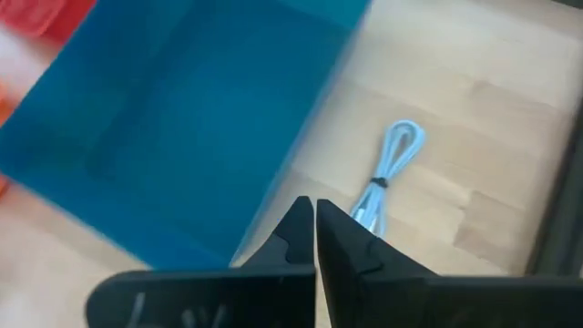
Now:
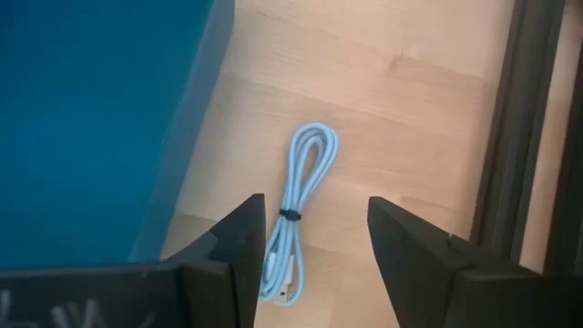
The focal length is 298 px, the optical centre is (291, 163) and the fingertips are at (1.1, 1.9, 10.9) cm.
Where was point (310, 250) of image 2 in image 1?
[390, 216]
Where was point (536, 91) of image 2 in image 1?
out of view
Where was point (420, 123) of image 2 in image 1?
[495, 135]
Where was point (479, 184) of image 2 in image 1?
[548, 193]
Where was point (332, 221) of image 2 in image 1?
[408, 199]
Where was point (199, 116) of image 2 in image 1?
[322, 101]
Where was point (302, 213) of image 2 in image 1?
[389, 184]
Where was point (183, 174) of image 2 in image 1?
[301, 141]
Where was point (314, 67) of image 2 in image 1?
[412, 81]
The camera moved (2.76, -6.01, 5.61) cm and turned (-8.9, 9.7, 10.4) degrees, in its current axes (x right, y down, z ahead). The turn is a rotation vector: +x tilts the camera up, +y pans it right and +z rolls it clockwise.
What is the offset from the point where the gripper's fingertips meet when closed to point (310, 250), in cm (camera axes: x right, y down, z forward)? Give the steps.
Same point in image 1: (390, 216)
Lens distortion: small
Without the rotation = (390, 216) rotated by (8.9, -9.7, -10.4) degrees = (339, 155)
Shift in y = 155 - 250 = -95 px
Pixels from centre = 155 - 163 = -8 px
Depth = (focal length * move down - pixels from centre * move ahead) / shift = (298 * (-6.01) - (-8) * 5.61) / (-95) = (-1790.98 - (-44.88)) / (-95) = -1746.1 / (-95) = 18.4 cm
Right of the camera = (x - centre x) * depth / focal length = (310 - 291) * 18.4 / 298 = 1.2 cm
Down from the camera = (y - centre y) * depth / focal length = (250 - 163) * 18.4 / 298 = 5.4 cm
From the fingertips = (right, down, depth) - fingertips = (1.2, 5.4, 18.4) - (1.1, 1.9, 10.9) = (0.1, 3.5, 7.5) cm
Between the fingers? no
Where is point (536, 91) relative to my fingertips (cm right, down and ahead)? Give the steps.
Same point in image 1: out of view, so can't triangulate
Depth ~ 19.1 cm
Right of the camera ~ 16.0 cm
Down from the camera ~ -4.6 cm
From the fingertips = (right, down, depth) - fingertips = (16.0, -4.6, 19.1) - (1.1, 1.9, 10.9) = (14.9, -6.5, 8.2) cm
Between the fingers? no
